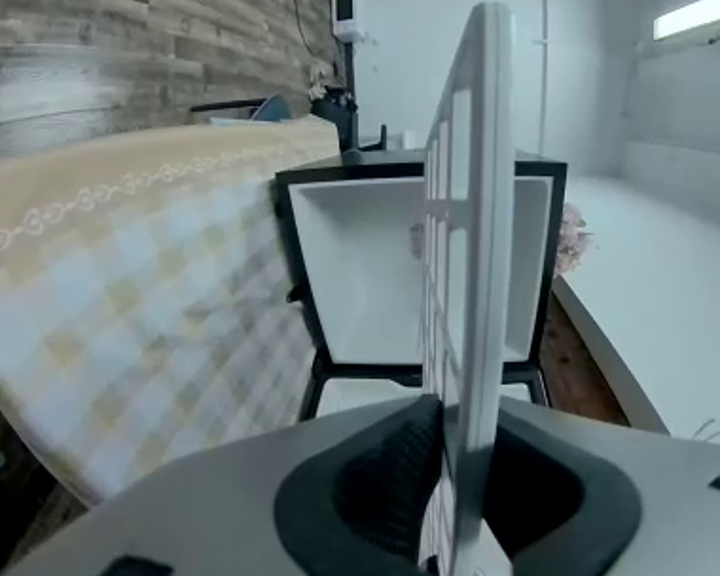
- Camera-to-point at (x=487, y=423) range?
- Its depth is about 7.0 centimetres.
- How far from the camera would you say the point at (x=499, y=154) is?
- Depth: 5.2 centimetres.
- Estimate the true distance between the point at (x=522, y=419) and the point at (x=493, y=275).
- It comes to 4.7 centimetres.
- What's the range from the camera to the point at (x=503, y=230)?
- I'd say 5.6 centimetres.
